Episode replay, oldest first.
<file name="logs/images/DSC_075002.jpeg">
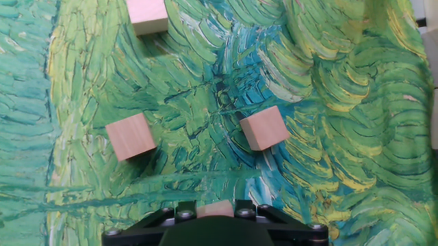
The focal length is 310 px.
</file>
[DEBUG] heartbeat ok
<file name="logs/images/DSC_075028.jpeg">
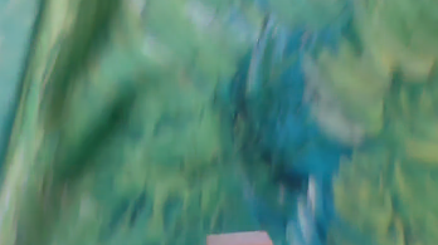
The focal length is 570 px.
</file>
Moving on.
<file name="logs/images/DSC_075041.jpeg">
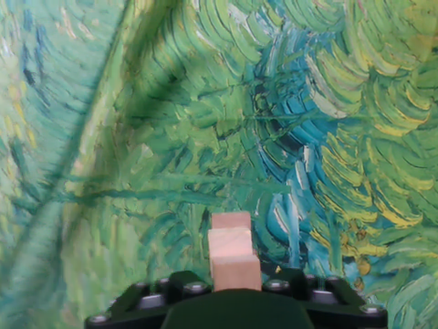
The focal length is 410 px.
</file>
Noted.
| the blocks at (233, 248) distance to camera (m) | 0.285 |
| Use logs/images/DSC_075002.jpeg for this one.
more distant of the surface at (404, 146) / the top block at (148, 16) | surface at (404, 146) |
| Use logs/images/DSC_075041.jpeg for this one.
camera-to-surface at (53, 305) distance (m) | 0.341 |
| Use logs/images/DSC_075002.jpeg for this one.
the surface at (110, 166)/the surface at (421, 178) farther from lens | surface at (421, 178) |
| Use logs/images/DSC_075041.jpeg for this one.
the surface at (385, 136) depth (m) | 0.354 |
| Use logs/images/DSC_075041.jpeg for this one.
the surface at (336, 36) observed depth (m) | 0.358 |
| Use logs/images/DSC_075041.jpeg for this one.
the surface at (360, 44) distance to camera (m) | 0.358 |
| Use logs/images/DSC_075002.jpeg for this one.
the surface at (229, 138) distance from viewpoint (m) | 0.286 |
